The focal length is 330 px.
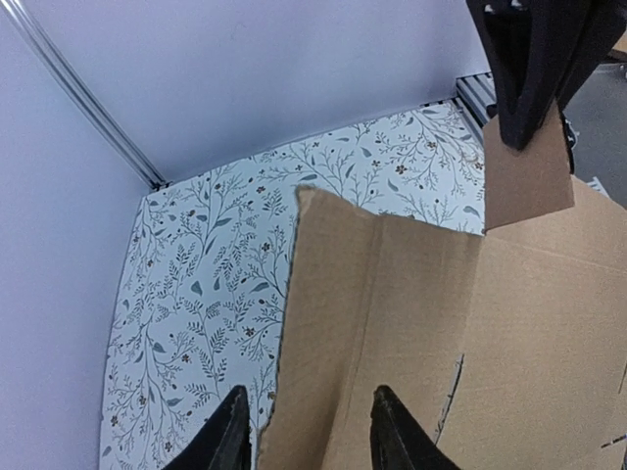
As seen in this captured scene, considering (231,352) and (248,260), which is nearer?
(231,352)

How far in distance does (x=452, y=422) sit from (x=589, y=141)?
0.559 metres

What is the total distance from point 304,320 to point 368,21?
1.937ft

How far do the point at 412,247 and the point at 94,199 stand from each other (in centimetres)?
64.3

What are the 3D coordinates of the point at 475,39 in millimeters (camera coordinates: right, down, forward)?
(326, -377, 532)

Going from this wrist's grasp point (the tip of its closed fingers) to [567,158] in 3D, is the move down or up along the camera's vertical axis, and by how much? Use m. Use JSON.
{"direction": "up", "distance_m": 0.080}

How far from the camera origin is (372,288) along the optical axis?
5.07 inches

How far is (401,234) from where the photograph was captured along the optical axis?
13.2 cm

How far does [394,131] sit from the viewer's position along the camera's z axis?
578 mm

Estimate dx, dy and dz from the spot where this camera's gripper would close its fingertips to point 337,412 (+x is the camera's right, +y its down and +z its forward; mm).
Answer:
(11, 23, 31)

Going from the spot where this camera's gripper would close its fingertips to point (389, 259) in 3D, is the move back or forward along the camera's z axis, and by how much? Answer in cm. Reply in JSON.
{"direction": "forward", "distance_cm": 3.8}

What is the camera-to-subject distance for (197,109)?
0.633 m

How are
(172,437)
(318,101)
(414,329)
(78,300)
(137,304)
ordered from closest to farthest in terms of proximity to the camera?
(414,329), (172,437), (78,300), (137,304), (318,101)

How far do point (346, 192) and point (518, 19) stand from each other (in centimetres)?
43.3

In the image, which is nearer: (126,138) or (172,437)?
(172,437)

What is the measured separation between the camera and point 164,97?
0.600m

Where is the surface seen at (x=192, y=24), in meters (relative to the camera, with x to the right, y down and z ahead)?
(-0.207, -0.361, 0.487)

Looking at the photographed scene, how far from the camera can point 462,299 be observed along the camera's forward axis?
14.5 cm

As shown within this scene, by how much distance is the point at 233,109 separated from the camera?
0.643 meters

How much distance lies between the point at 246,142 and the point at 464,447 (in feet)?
2.264

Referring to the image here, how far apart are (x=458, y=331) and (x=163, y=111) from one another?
0.682 m

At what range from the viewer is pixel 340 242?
0.099 meters

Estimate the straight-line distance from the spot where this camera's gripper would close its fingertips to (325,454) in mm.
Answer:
53

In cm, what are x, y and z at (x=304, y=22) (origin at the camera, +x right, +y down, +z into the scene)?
(-1.1, -36.3, 50.6)

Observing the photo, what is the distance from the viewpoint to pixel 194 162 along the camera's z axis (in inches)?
29.40

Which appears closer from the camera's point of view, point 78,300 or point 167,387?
point 167,387

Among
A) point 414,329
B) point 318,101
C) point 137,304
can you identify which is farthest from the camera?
point 318,101
